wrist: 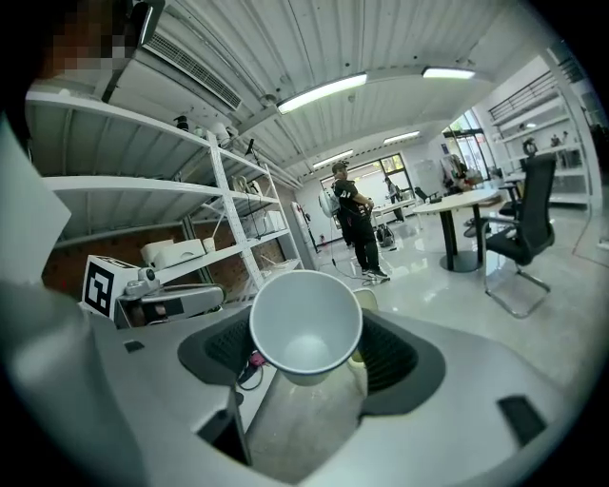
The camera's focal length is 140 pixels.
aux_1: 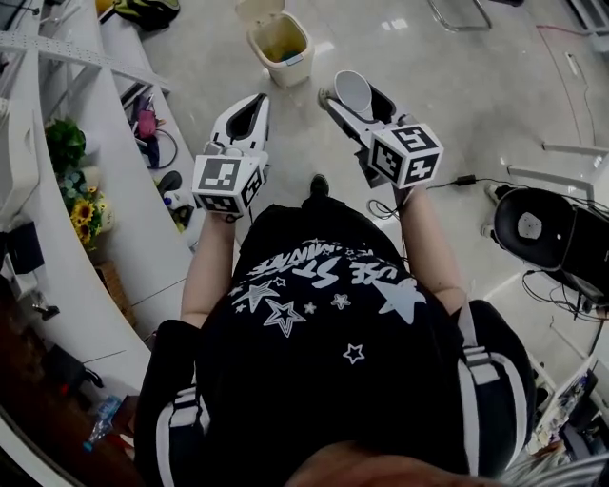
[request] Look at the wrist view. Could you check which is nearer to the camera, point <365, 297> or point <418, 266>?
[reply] point <365, 297>
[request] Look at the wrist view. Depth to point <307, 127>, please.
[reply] roughly 2.52 m
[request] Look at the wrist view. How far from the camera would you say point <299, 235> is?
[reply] roughly 2.75 m
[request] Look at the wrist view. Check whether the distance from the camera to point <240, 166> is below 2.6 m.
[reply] yes
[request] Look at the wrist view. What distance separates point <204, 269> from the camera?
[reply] roughly 1.18 m
